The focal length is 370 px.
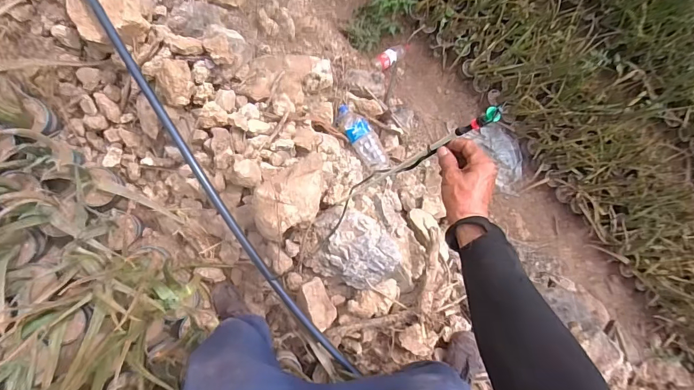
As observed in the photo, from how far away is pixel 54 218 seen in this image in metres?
1.036

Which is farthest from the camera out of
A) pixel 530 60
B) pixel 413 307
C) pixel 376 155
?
pixel 530 60

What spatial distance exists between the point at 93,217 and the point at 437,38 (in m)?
2.104

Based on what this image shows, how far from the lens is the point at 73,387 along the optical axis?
0.920 metres

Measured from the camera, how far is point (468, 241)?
0.453m

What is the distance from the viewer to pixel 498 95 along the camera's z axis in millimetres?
2376

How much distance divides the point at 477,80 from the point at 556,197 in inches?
37.06

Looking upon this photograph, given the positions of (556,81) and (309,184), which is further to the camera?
(556,81)

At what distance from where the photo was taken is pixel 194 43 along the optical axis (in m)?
1.085

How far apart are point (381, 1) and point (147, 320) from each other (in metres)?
2.155

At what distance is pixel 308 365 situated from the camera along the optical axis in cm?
124.6

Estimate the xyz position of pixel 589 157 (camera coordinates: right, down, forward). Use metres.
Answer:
(1.561, -0.240, 2.413)

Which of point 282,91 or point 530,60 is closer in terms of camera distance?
point 282,91

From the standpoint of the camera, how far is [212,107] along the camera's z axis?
1049 mm

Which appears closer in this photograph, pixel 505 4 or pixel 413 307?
pixel 413 307

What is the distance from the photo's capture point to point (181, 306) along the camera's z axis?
1091 mm

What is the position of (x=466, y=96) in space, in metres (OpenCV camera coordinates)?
(0.783, -0.644, 2.426)

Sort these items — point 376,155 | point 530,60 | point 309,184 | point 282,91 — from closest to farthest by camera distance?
point 309,184 < point 282,91 < point 376,155 < point 530,60

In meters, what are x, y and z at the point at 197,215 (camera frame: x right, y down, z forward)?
(-0.477, 0.064, 1.151)

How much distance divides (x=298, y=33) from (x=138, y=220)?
1.020 metres

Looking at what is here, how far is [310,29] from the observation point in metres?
1.682

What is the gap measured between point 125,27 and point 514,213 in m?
2.279

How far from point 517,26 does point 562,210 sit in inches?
48.38
